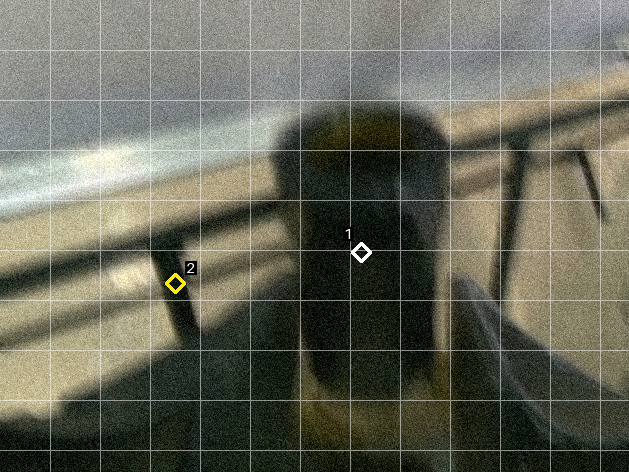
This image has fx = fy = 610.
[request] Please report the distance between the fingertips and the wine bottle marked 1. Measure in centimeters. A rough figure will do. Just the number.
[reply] 5
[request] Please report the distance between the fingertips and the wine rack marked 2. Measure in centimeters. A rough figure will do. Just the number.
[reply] 5
